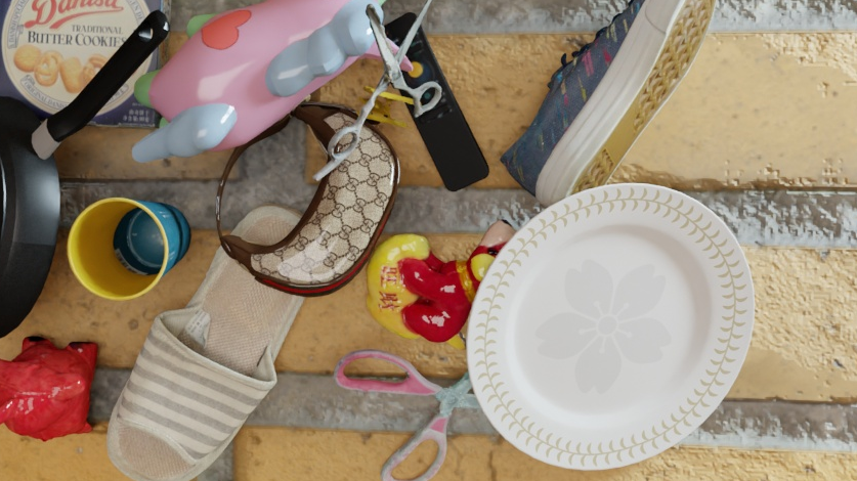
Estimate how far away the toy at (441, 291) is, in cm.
77.2
